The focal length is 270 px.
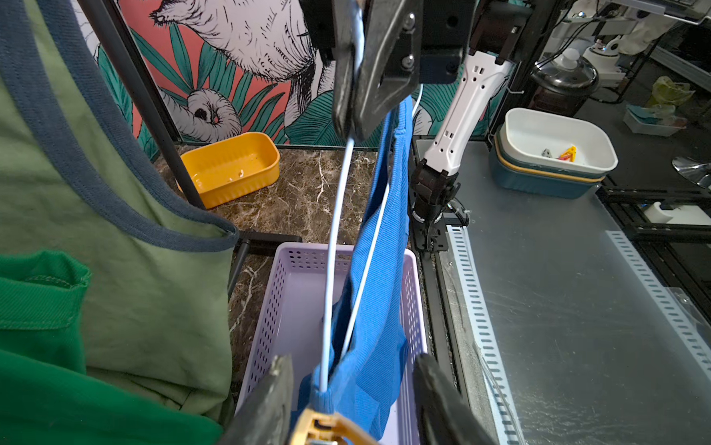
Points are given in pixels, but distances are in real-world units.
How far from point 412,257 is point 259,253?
0.33m

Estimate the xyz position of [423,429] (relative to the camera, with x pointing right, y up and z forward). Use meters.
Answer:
(0.021, -0.060, 0.087)

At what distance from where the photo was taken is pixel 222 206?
0.67 meters

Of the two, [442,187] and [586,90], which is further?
[586,90]

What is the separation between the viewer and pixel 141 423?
24.8cm

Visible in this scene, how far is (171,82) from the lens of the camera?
0.75 m

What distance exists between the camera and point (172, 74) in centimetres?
73.0

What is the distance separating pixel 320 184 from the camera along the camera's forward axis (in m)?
0.72

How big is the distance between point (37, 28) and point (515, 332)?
655 millimetres

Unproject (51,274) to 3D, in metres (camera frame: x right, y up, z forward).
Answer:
(-0.208, -0.033, 0.180)

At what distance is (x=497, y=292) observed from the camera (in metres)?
0.55

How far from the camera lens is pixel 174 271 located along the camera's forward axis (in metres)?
0.26

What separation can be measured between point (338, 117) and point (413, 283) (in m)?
0.40

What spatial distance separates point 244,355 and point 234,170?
1.537 ft

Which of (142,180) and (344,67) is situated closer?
(344,67)

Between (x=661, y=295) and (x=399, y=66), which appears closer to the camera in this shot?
(x=399, y=66)

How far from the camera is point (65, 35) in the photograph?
0.467 feet
